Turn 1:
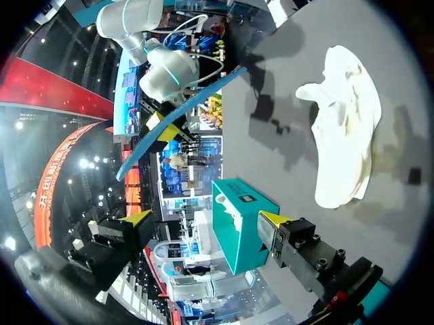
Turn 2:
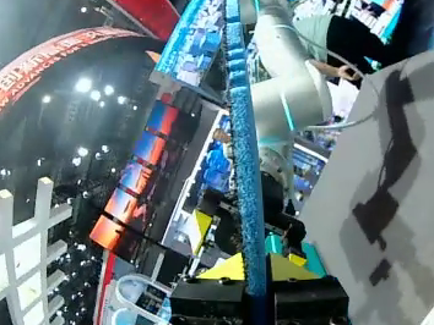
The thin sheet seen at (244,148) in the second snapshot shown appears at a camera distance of 0.09 m.
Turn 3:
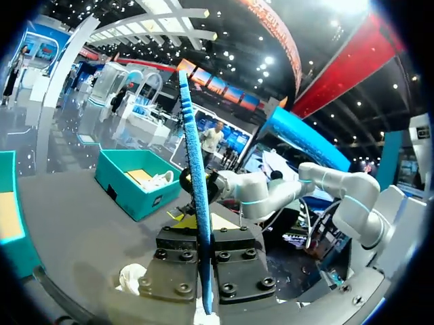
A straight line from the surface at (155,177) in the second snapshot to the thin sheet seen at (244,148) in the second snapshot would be 6.73 m long.
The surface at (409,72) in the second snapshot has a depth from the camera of 0.51 m.
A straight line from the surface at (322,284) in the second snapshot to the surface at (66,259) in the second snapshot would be 7.71 m long.
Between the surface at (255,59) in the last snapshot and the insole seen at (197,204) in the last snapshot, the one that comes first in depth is the insole seen at (197,204) in the last snapshot.
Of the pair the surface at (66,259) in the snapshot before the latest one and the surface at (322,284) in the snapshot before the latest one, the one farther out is the surface at (66,259) in the snapshot before the latest one.
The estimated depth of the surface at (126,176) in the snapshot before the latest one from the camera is 6.71 m.
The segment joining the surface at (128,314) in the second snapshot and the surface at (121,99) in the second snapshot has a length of 5.06 m.
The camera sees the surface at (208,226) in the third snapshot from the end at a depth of 5.16 m.
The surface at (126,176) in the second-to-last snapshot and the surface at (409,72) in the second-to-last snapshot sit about 6.88 m from each other.
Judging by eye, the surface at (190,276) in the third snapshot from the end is 4.42 m from the camera.
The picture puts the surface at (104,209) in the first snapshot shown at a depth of 4.52 m.
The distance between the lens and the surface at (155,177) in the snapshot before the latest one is 6.60 m.
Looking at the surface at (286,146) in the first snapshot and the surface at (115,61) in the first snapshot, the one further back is the surface at (115,61) in the first snapshot.
